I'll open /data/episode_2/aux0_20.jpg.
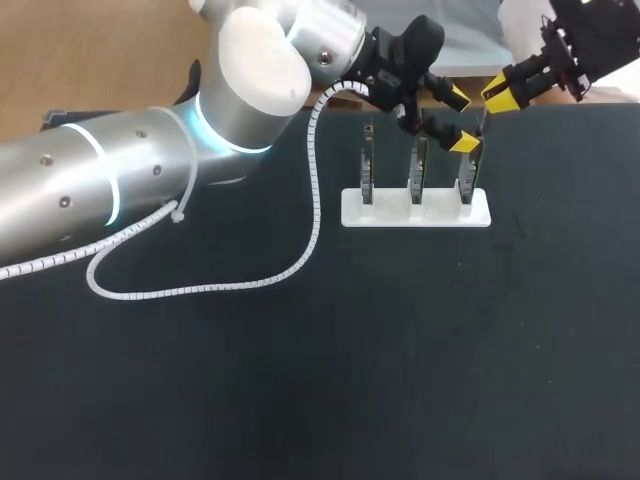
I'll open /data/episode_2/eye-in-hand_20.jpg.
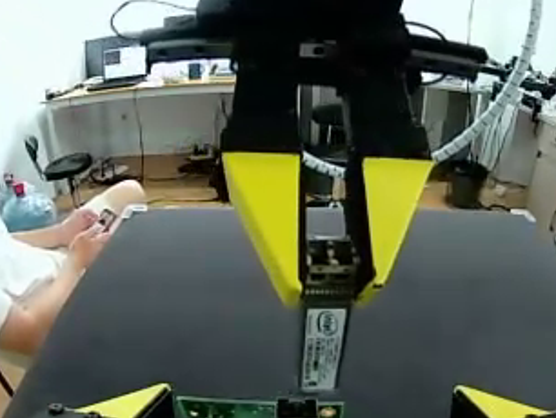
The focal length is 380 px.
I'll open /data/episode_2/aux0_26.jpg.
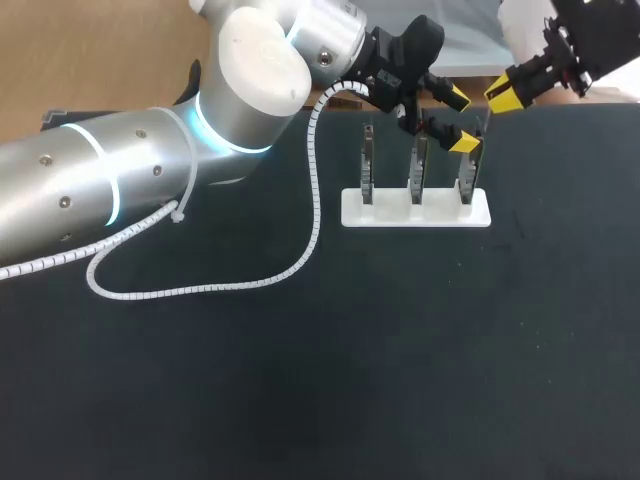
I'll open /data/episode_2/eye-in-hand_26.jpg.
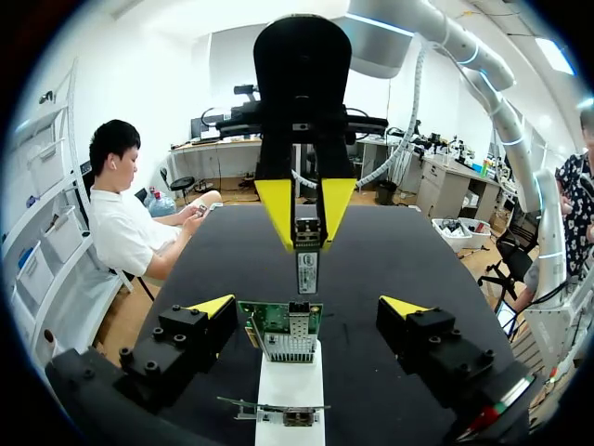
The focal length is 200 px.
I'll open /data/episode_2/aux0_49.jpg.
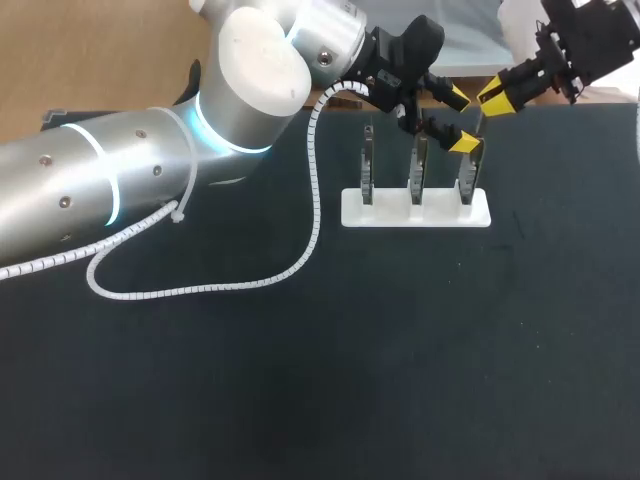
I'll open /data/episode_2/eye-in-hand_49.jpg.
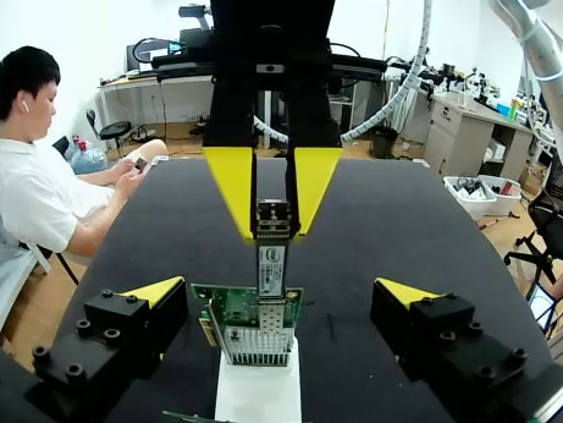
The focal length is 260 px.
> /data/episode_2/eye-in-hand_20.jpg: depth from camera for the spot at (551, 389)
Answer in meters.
0.26 m.
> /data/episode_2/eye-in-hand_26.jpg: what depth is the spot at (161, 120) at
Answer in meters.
1.73 m.
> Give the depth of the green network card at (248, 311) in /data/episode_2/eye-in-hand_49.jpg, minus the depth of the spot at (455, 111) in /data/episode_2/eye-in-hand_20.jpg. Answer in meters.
-2.38 m.
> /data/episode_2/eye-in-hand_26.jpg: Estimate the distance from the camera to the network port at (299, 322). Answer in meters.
0.14 m.
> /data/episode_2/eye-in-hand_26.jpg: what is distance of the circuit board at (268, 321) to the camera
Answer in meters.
0.15 m.
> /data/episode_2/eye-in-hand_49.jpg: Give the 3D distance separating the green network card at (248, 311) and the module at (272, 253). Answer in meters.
0.06 m.
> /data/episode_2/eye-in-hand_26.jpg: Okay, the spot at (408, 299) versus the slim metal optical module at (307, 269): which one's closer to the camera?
The slim metal optical module at (307, 269).
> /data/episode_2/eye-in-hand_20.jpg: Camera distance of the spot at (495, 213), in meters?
0.59 m.
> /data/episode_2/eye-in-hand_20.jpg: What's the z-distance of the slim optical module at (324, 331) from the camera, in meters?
0.12 m.
